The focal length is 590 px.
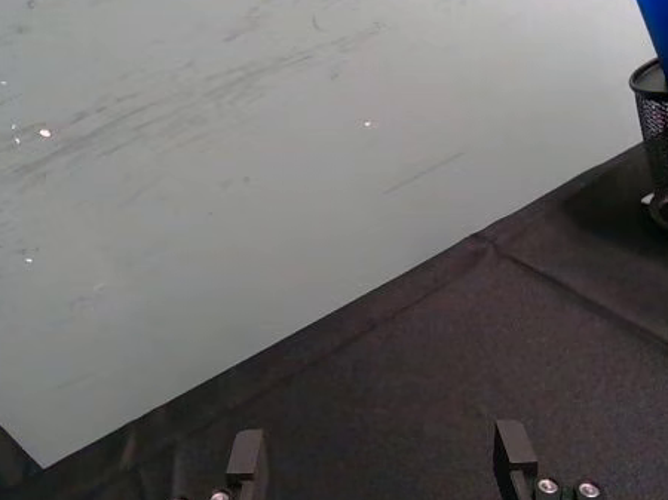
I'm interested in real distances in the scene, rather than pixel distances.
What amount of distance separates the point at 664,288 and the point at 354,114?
427 mm

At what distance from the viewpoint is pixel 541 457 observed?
0.271 metres

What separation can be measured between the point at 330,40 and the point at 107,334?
0.425 m

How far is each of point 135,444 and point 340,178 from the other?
394 mm

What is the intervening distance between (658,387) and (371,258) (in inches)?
19.45

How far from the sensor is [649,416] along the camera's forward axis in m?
0.266

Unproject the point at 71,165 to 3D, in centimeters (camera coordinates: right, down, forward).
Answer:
(-27.5, -9.0, 61.9)

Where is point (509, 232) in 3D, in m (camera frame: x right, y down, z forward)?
(0.135, -0.014, 0.444)

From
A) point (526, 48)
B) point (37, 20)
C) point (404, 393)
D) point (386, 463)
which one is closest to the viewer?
point (386, 463)

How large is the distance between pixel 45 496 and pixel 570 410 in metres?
0.334

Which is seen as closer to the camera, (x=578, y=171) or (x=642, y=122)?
(x=642, y=122)

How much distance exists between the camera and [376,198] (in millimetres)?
725

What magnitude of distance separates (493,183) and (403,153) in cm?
14.0

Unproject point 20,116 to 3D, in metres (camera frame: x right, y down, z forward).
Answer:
(-0.315, -0.135, 0.589)

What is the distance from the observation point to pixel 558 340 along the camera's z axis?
1.082ft

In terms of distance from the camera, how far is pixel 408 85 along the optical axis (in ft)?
2.238

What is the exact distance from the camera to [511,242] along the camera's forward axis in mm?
431

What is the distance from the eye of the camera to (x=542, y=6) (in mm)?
688

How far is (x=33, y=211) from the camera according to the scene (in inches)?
24.64

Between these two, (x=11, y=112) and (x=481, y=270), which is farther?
(x=11, y=112)

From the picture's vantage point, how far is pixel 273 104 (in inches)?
25.56

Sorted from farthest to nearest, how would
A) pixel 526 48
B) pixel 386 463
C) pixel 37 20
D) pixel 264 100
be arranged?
pixel 526 48 → pixel 264 100 → pixel 37 20 → pixel 386 463

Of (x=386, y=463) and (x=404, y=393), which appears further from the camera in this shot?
(x=404, y=393)
